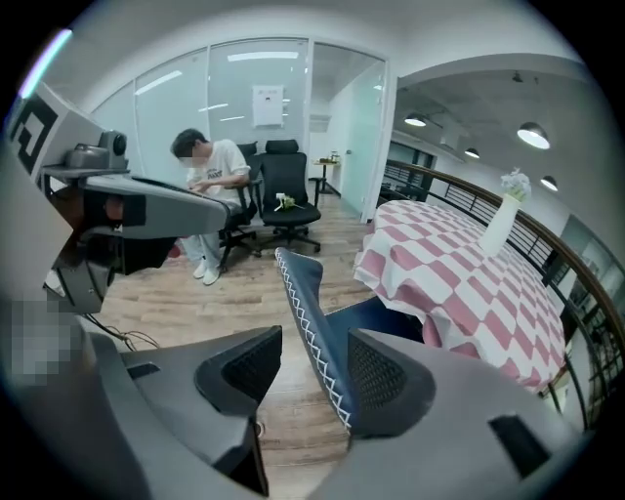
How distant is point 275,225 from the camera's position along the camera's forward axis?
115.3 cm

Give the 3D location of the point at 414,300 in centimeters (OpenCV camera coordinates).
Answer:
(21.1, 9.5, 26.3)

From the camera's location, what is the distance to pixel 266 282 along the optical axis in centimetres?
120.9

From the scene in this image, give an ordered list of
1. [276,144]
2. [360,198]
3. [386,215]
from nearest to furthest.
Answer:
[386,215], [276,144], [360,198]

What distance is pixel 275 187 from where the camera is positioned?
4.679ft

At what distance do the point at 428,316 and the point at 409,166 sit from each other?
1969mm

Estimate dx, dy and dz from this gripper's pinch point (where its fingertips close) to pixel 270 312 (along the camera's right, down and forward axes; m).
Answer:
(-0.297, 0.365, 0.881)

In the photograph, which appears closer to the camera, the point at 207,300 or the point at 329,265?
the point at 207,300

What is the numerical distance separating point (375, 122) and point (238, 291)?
2.506 m

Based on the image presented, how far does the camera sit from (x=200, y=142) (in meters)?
0.734

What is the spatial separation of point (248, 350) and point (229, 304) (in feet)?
3.778

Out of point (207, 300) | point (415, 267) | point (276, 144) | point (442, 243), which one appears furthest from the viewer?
point (276, 144)

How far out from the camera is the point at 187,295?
0.993 metres

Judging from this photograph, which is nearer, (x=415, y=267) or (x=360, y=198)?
(x=415, y=267)

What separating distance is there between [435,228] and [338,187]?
3.111 meters

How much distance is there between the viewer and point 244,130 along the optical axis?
1.225m

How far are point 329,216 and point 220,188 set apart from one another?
1.637 metres

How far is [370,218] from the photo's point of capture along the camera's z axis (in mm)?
2197

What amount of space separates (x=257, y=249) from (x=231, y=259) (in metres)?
0.280

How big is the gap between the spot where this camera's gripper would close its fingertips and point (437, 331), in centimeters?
30.7

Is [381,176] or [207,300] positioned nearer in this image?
[207,300]

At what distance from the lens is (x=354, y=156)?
2.165 meters

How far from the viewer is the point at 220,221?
0.105 metres

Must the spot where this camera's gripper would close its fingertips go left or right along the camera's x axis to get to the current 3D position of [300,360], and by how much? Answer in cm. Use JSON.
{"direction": "left", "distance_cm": 6.5}

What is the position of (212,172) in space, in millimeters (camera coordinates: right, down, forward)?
(-804, -659, 956)

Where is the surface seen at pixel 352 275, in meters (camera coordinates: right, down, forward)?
(0.359, 0.196, 1.309)

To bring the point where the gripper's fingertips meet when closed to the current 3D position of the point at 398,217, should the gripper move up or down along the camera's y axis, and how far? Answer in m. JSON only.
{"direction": "up", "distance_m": 0.197}
